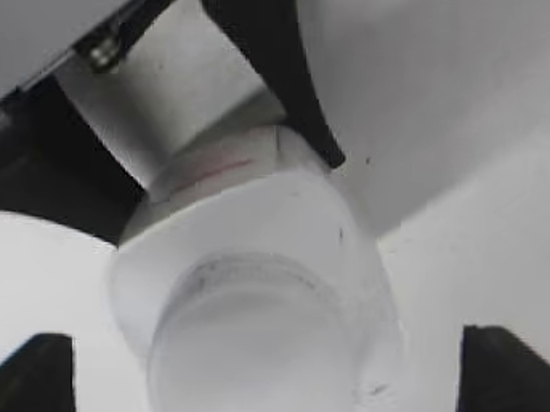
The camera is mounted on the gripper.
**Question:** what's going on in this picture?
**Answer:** a close-up from a gripper's camera shows a white bottle-like object with a round cap on a pale surface, with black gripper fingers reaching in at its far end.

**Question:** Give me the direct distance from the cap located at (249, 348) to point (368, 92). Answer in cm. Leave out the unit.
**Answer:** 13.5

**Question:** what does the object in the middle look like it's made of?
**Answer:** it looks like it's made of plastic.

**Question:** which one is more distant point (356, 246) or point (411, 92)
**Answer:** point (411, 92)

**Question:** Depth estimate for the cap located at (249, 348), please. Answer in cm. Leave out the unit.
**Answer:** 14.9

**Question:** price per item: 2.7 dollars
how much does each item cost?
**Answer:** each item costs 2.7 dollars.

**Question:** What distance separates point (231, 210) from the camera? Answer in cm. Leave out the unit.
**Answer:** 16.8

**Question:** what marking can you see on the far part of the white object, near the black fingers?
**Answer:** a thin reddish streak

